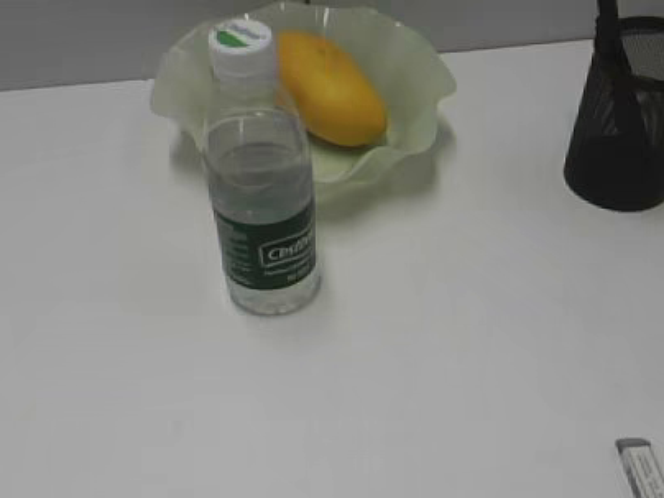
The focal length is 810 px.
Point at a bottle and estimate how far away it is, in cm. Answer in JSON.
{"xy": [258, 160], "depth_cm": 42.0}
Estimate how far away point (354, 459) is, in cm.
43.5
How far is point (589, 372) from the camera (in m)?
0.474
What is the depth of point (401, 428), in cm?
44.8
